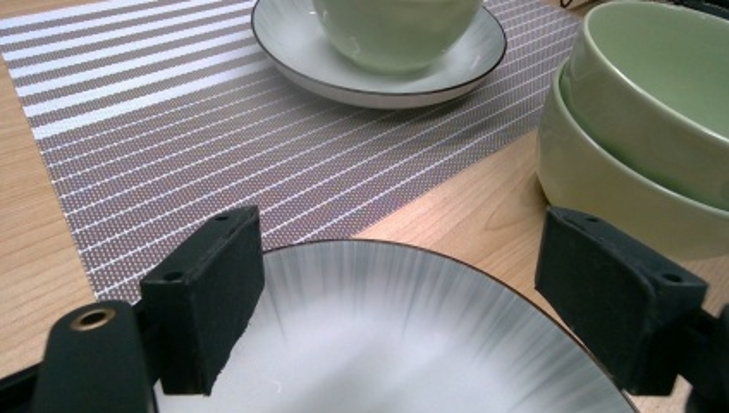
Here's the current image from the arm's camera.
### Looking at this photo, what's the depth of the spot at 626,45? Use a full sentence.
The z-distance from the camera to the spot at 626,45 is 19.5 centimetres.

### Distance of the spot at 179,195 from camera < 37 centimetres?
Yes

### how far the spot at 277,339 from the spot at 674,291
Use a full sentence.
The Euclidean distance from the spot at 277,339 to the spot at 674,291 measures 11.9 centimetres.

